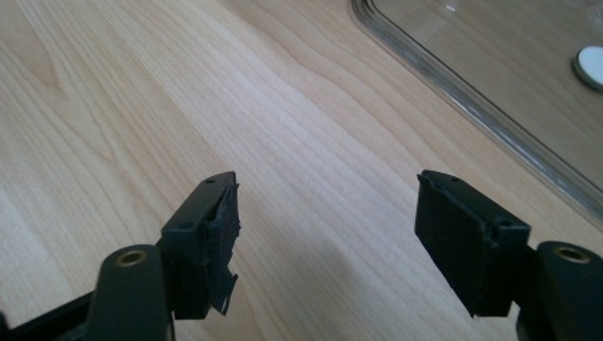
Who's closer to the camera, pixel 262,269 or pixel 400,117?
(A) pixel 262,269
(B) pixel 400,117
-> (A) pixel 262,269
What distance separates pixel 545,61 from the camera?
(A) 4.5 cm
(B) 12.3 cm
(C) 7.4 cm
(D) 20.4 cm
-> (D) 20.4 cm
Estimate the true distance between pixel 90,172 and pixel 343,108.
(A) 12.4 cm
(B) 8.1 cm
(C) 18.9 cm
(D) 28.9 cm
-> (A) 12.4 cm
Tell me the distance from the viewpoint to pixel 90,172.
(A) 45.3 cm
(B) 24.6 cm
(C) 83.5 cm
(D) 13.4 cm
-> (D) 13.4 cm
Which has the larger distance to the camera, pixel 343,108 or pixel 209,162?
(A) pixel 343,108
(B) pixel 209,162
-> (A) pixel 343,108
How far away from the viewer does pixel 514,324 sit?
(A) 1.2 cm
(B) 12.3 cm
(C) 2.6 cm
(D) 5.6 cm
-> (B) 12.3 cm
